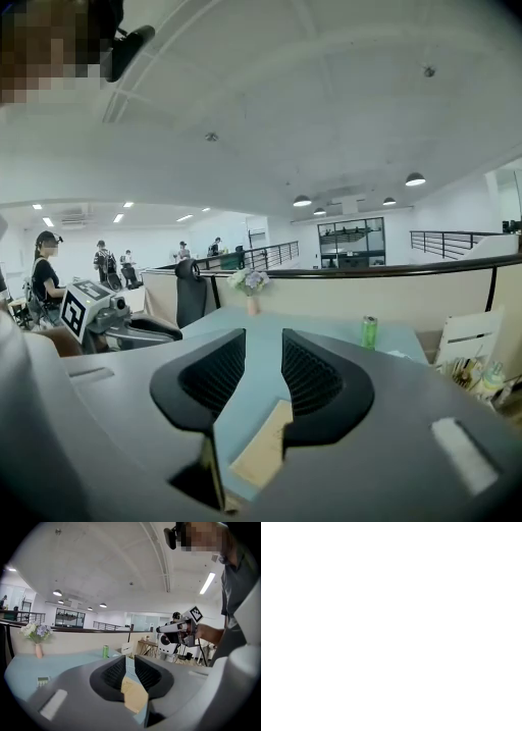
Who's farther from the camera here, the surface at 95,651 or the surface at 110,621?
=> the surface at 110,621
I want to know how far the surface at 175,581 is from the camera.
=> 2.14 meters
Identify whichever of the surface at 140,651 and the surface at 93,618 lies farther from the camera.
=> the surface at 93,618
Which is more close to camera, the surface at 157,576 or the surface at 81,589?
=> the surface at 157,576
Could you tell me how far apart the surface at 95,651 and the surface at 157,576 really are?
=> 3.46 meters
